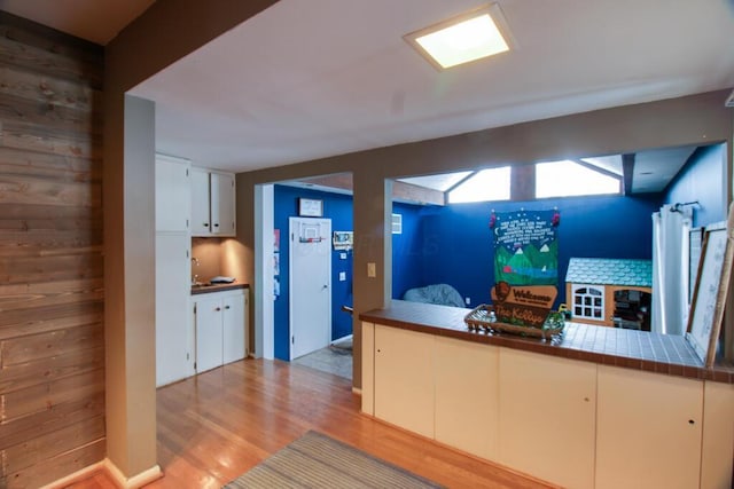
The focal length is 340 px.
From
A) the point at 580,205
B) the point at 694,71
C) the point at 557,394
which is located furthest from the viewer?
the point at 580,205

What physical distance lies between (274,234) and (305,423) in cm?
249

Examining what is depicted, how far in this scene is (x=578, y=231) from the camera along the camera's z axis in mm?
6047

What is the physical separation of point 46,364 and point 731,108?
403 centimetres

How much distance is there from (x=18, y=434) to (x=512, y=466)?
9.52ft

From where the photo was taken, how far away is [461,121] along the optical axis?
2.40 m

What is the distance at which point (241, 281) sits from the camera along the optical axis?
4.32m

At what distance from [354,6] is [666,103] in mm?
1948

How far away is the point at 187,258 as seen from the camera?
3523 mm

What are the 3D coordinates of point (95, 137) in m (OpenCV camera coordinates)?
(-1.69, -0.66, 2.08)

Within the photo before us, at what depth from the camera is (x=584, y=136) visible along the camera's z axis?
218 cm

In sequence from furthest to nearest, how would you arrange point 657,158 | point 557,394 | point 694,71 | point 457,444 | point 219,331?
point 219,331
point 657,158
point 457,444
point 557,394
point 694,71

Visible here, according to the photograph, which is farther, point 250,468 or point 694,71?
point 250,468

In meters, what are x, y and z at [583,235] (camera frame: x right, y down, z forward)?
(3.87, -0.16, 6.00)

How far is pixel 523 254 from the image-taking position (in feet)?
9.17

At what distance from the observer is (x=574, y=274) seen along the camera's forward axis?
18.8 feet

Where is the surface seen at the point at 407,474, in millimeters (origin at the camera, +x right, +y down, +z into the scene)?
(262, 1482, 2154)

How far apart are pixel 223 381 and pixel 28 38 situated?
123 inches

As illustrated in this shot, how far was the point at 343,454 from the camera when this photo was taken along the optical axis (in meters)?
2.36

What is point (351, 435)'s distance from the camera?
2.60 meters

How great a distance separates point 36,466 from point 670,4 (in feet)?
12.0

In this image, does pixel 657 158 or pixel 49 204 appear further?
pixel 657 158

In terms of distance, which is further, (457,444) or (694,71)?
(457,444)
